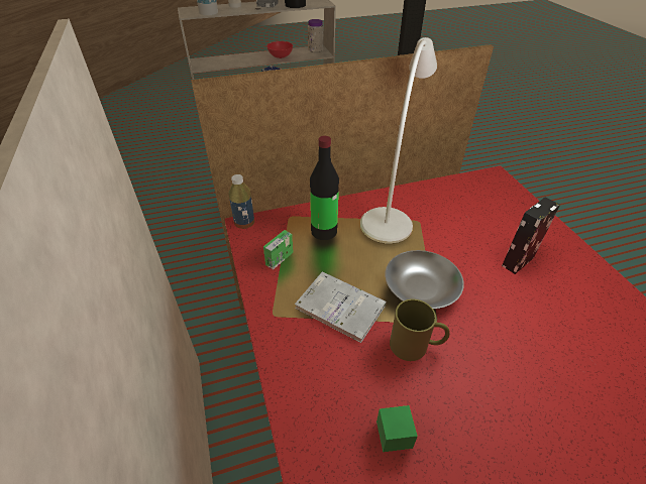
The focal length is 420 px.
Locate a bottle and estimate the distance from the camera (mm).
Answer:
(324, 194), 1085 mm

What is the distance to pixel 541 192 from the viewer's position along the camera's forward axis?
2567mm

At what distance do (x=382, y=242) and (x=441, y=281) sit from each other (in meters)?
0.200

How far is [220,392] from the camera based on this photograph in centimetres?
162.9

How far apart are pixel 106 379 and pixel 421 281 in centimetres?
74.1

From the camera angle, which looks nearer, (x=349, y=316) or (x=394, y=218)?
(x=349, y=316)

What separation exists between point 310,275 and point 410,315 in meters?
0.288

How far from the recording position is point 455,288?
1.039 meters

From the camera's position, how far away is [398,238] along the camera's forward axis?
3.868 feet

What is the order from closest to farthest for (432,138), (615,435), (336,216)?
(615,435), (336,216), (432,138)

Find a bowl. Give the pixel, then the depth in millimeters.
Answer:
[424,278], 1087 millimeters

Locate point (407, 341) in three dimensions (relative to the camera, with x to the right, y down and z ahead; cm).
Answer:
(17.5, 20.6, 87.4)

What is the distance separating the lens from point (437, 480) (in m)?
0.749

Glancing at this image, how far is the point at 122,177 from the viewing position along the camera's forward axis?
40.10 inches

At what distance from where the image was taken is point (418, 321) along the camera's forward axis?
0.943 m

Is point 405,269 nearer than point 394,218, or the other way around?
point 405,269

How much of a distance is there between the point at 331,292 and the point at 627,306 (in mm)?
724

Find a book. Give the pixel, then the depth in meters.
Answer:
(340, 306), 1.007 meters

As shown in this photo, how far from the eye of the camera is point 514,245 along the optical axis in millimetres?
1065

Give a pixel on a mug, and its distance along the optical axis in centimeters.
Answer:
(417, 320), 94.3 centimeters

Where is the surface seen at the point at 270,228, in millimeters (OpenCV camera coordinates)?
(-155, -40, 1235)
